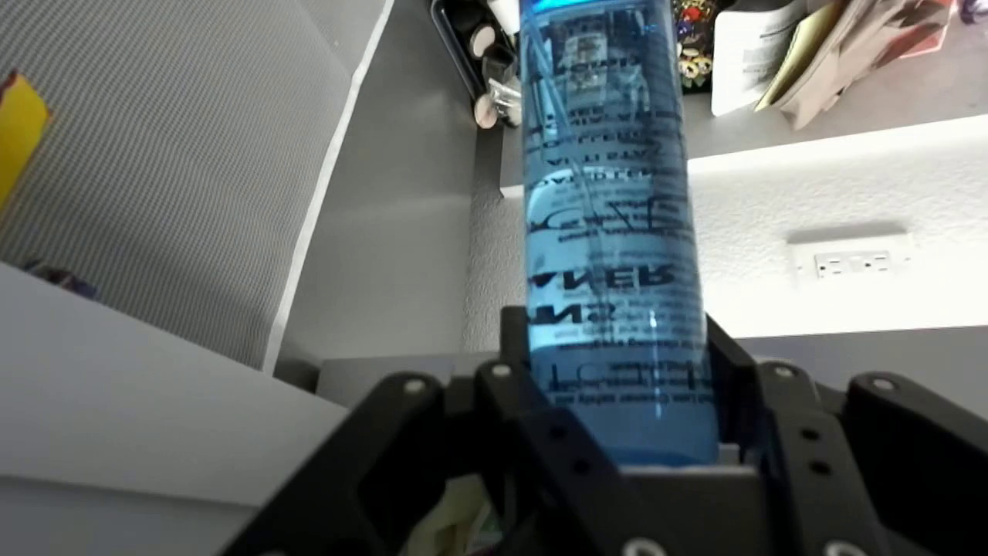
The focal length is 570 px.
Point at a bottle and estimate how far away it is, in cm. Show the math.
Position in the image: (615, 306)
Edge pixels: (525, 241), (692, 223)
Size in pixels = sqrt((692 - 525)**2 + (241 - 223)**2) = 168 px
Actual size ~ 4.2 cm
Depth = focal length * actual size / size in pixels = 570 * 4.2 / 168 = 14.2 cm
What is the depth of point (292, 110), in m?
0.37
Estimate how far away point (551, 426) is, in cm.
9.8
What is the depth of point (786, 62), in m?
0.57
